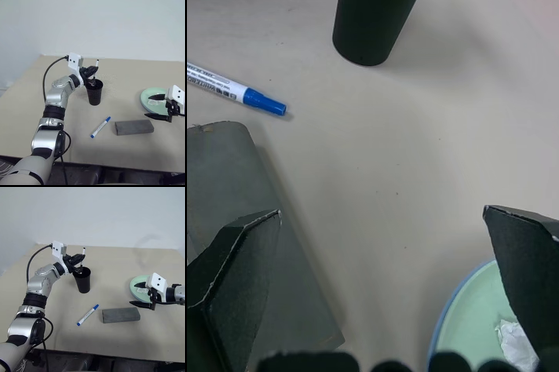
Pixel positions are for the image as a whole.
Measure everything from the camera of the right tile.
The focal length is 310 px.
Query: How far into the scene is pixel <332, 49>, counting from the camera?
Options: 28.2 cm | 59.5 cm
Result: 28.2 cm
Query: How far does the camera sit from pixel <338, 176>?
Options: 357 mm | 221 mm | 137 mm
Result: 221 mm
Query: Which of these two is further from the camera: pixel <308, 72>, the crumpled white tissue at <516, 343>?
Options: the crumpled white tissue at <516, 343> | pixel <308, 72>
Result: pixel <308, 72>
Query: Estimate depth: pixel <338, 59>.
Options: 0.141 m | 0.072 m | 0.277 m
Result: 0.277 m
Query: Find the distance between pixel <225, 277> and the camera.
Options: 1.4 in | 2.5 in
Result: 2.5 in
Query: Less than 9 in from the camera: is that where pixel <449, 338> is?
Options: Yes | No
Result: Yes
